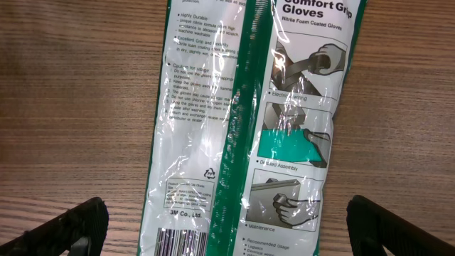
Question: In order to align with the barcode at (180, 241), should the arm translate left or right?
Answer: left

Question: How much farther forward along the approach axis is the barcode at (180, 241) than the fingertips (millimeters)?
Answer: 43

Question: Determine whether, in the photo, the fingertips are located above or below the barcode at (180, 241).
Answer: above

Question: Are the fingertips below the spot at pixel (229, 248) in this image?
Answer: no

